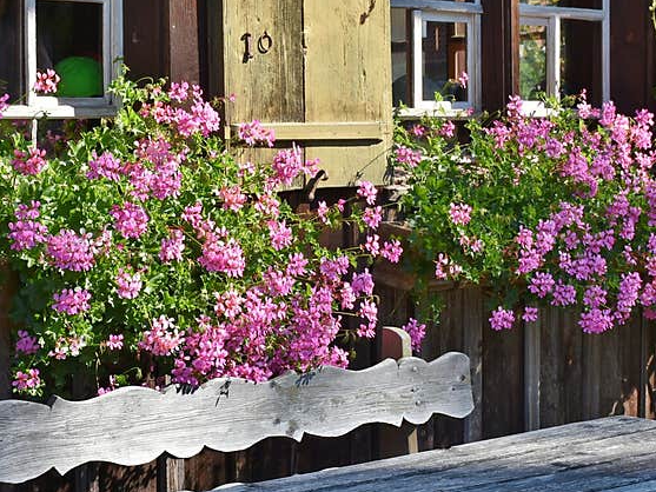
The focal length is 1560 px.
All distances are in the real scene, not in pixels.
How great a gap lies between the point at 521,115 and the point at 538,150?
221mm

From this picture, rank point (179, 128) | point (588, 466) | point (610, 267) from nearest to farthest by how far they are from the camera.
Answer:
point (588, 466) → point (179, 128) → point (610, 267)

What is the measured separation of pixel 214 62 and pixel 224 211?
62 centimetres

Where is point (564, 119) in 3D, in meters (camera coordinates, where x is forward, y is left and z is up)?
(5.62, -0.85, 0.45)

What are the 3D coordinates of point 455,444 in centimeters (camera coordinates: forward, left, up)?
(560, -46, -71)

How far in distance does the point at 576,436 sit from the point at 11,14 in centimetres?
210

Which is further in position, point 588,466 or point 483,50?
point 483,50

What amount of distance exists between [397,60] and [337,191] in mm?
686

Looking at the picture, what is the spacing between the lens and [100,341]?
166 inches

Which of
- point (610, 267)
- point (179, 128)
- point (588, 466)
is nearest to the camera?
point (588, 466)

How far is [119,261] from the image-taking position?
13.7ft

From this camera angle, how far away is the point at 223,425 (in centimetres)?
425

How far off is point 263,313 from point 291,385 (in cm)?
22

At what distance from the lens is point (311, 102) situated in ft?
16.7

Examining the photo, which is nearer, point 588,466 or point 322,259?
point 588,466

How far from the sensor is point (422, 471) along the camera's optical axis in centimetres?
381

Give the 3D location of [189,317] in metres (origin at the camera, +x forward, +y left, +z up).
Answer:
(4.36, 0.39, -0.20)

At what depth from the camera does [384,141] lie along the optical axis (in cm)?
534

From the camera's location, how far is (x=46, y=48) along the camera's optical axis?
192 inches

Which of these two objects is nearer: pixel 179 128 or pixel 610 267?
pixel 179 128

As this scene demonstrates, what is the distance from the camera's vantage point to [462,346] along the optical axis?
5.56m

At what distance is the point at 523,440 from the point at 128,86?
1526 millimetres

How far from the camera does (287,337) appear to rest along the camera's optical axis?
456 cm
